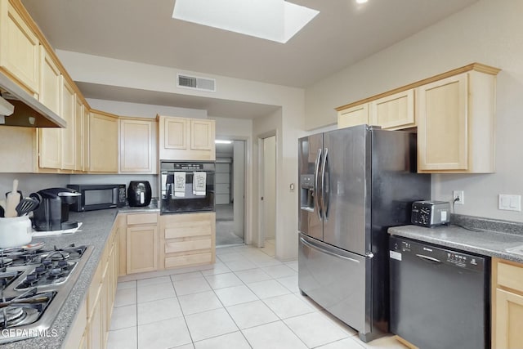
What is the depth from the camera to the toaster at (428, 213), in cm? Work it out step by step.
Edge pixels: (410, 213), (450, 214)
True size across the line of sight ≈ 33.0 cm
Size in the image = sqrt((450 - 410)^2 + (214 - 213)^2) = 40 px
Focal length ≈ 270 px
Distance from the camera = focal length * true size / size in the image = 270 * 33.0 / 40 = 222.8 cm
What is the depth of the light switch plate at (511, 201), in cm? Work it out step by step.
Edge pixels: (497, 202), (521, 202)
True size across the line of sight ≈ 17.2 cm
Size in the image = 521 - 497 = 24 px
Distance from the camera = focal length * true size / size in the image = 270 * 17.2 / 24 = 193.5 cm
